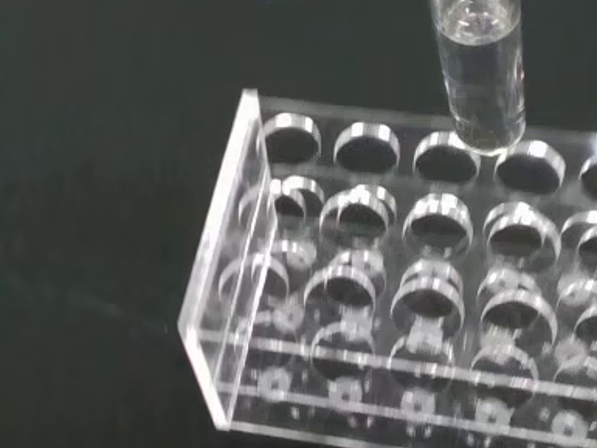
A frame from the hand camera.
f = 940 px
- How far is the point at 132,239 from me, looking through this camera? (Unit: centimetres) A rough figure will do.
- 36 cm.
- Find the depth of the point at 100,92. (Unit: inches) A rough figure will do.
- 15 in.
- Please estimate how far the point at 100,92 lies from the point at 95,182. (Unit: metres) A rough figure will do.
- 0.04 m.
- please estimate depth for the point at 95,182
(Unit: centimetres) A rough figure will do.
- 37 cm.
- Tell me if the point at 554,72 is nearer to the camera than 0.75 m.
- Yes.
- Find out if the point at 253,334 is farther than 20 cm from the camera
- Yes.
